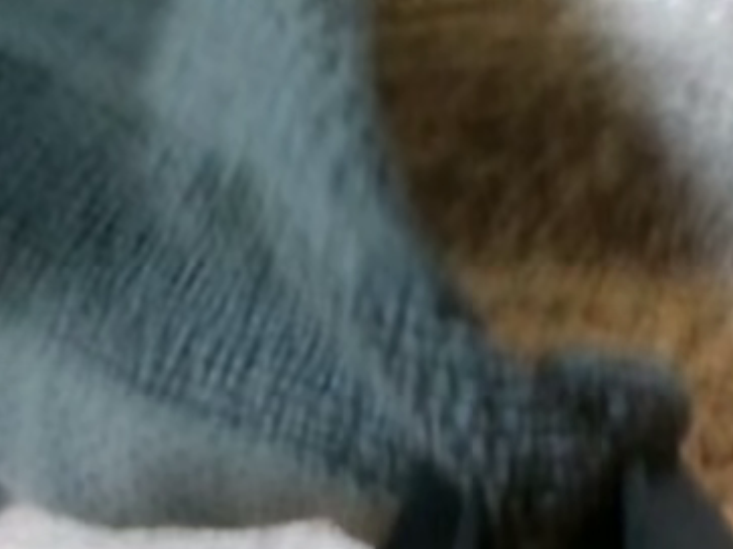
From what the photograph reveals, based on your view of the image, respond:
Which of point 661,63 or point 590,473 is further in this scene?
point 661,63

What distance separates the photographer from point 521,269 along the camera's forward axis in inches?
5.21

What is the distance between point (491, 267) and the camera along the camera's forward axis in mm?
133

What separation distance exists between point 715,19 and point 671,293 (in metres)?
0.032

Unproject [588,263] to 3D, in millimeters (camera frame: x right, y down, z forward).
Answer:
(25, -1, 136)

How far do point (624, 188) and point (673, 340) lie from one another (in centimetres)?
1.9

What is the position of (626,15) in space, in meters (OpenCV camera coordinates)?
(0.031, -0.031, 0.142)

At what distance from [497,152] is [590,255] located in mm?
16

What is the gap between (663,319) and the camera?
14.1 cm

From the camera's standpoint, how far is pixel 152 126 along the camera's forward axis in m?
0.149

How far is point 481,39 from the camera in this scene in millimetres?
142

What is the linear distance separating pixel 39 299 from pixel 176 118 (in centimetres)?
2.7

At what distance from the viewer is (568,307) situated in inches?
5.19

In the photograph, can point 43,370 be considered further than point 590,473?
Yes

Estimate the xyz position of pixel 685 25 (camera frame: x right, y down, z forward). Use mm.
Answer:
(37, -29, 139)

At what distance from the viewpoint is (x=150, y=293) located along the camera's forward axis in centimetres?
14.3

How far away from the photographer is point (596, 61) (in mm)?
143

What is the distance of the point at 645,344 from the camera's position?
0.139m

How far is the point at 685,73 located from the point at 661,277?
2.4 cm
